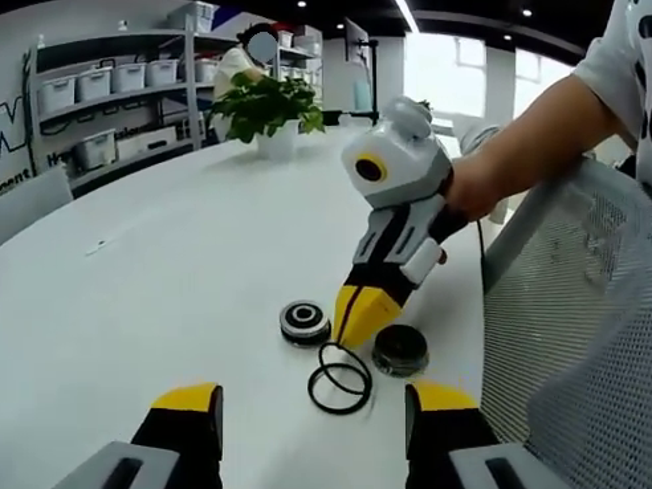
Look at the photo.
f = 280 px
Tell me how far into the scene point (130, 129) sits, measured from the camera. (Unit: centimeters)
210.0 cm
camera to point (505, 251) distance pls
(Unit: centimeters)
31.8 cm
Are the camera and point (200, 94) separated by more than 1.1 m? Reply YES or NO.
YES
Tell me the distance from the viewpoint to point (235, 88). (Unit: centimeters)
81.0 cm
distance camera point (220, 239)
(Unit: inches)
15.5 in
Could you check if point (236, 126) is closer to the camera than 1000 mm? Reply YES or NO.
YES
